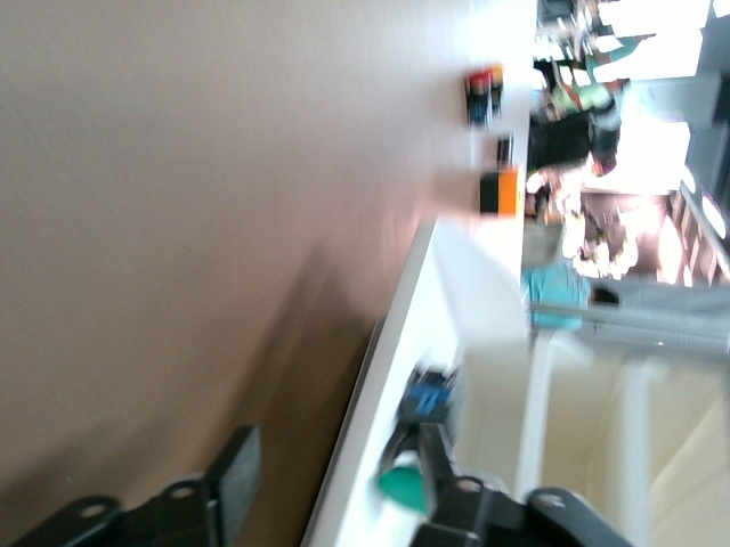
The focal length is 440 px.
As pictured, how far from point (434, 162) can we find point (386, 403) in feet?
1.121

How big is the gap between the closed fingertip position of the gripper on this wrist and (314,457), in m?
0.176

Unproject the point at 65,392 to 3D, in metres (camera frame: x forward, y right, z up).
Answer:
(0.156, -0.108, -0.041)

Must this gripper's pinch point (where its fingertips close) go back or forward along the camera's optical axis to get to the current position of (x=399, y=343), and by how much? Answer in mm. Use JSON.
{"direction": "forward", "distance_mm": 100}

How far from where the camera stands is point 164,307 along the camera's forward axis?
0.192 metres

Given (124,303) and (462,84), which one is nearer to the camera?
(124,303)

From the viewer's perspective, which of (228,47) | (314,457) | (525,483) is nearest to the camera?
(228,47)

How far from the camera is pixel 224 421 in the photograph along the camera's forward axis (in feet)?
0.764

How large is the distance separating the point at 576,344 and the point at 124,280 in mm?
316

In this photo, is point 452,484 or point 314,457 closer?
point 452,484

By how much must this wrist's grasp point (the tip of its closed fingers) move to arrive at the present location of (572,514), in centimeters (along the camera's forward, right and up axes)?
(-6.5, 5.7, 0.8)

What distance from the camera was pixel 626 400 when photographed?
32.5 cm

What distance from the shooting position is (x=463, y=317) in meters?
0.411

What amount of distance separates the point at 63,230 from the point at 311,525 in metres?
0.269

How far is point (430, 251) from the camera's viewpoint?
307 mm

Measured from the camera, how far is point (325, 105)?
0.294m

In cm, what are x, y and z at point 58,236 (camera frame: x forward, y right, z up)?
(15.0, -10.6, 1.4)

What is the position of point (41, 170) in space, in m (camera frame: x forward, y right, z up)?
(0.143, -0.107, 0.035)

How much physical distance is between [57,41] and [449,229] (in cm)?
25.3

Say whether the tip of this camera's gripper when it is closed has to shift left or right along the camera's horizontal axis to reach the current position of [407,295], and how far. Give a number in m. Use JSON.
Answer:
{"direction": "right", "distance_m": 0.035}

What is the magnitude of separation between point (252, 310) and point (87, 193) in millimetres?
108

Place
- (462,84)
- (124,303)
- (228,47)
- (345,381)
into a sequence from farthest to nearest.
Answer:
(462,84), (345,381), (228,47), (124,303)

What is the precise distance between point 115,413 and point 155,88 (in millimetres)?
132

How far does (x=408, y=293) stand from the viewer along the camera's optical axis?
284 millimetres

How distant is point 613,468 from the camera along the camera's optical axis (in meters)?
0.314

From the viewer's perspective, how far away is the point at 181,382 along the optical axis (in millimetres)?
204

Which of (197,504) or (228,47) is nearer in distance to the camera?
(197,504)
